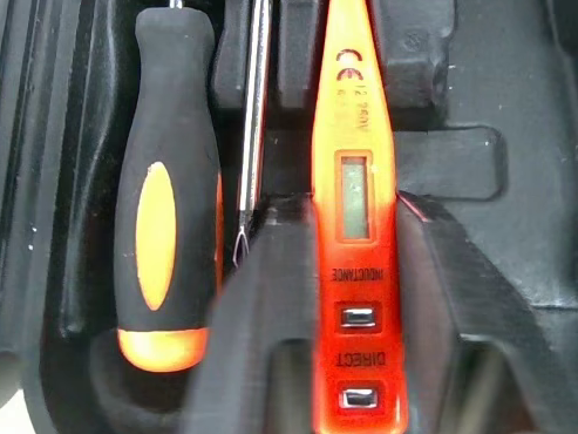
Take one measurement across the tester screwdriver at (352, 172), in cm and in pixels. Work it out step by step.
True size: about 1.6 cm
Edge pixels: (312, 172), (394, 172)
Size in the image = 394 - 312 = 82 px
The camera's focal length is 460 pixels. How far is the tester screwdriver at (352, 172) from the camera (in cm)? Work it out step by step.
Depth = focal length * true size / size in the image = 460 * 1.6 / 82 = 9.0 cm
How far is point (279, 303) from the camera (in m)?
0.064
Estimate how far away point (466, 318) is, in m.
0.061
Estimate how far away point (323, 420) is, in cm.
8.4
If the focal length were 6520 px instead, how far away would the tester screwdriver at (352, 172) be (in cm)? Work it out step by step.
Depth = focal length * true size / size in the image = 6520 * 1.6 / 82 = 127.2 cm
